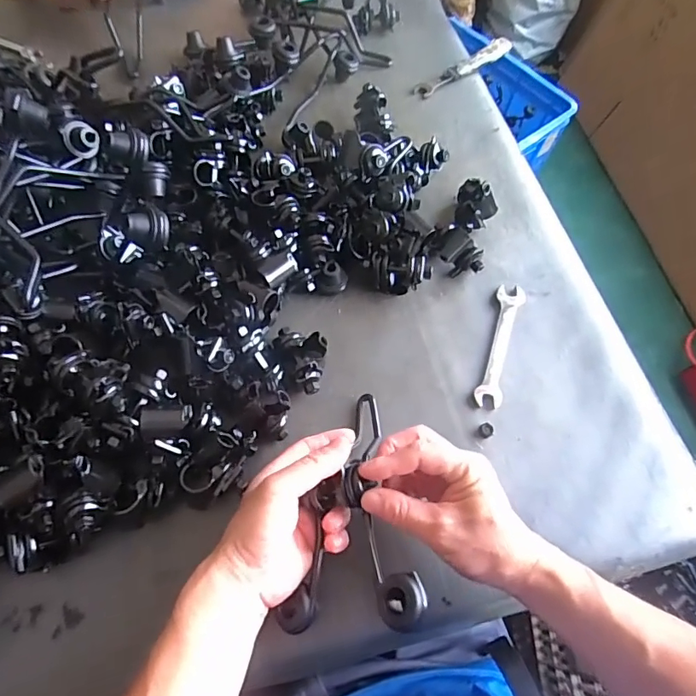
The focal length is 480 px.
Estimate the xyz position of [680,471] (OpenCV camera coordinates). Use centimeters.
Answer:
(31.2, 11.6, 44.9)

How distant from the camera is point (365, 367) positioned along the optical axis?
474 millimetres

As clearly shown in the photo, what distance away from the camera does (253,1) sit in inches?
27.92

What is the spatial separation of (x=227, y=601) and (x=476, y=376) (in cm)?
29.7

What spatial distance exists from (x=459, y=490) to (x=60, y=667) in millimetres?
332

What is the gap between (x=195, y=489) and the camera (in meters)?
0.395

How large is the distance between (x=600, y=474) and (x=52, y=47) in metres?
0.872

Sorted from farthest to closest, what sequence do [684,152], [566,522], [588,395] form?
[684,152]
[588,395]
[566,522]

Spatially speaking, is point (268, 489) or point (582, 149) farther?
point (582, 149)

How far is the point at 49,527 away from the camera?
0.355 meters

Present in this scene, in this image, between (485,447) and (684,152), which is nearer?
(485,447)

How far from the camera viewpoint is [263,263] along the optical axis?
0.467 m

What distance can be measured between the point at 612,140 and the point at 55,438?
191.6cm

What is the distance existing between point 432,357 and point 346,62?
0.433 meters

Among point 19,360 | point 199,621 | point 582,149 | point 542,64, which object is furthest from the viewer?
point 542,64

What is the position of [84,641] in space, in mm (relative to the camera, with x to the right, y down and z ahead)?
(-203, 226, 369)

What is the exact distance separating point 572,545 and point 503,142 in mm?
490

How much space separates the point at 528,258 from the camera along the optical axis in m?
0.544

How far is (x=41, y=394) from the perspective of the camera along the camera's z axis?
0.387 m

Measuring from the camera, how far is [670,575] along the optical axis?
94.3cm

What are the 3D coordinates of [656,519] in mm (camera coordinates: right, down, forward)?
(274, 153, 426)

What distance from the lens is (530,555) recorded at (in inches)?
12.74

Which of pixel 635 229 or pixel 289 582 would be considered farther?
pixel 635 229
